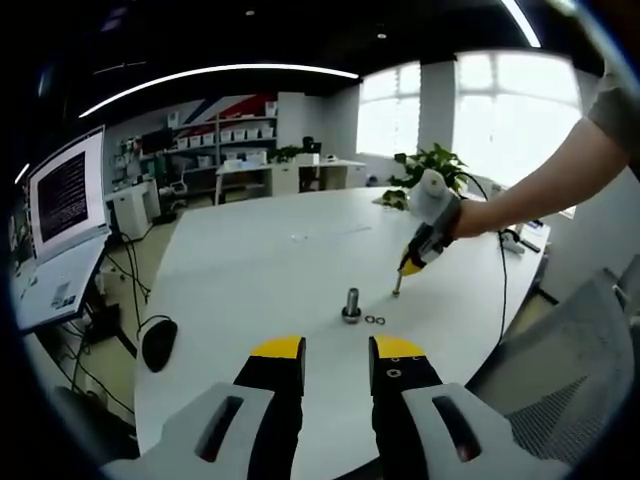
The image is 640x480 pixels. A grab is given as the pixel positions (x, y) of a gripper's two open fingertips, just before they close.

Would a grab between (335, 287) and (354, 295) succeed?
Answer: No

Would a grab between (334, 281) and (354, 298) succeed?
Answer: No

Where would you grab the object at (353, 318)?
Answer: [[334, 303], [369, 306]]

